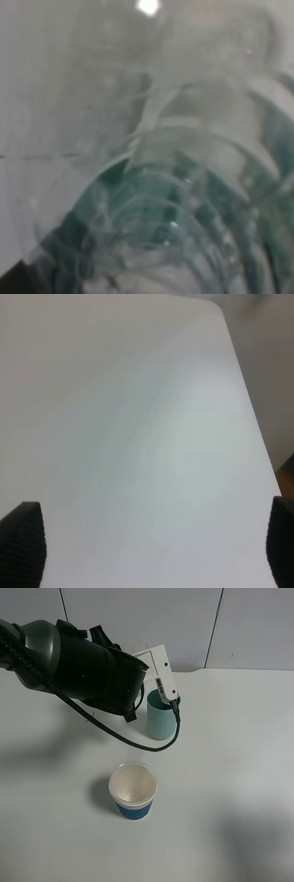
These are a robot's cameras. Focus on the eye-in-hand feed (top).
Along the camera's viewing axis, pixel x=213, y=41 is 307 millimeters out.
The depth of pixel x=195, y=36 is 309 millimeters.
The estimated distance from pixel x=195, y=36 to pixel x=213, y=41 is 15 millimeters.
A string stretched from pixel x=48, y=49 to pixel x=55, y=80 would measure 29 millimeters.
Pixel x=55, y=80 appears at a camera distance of 344 millimeters.
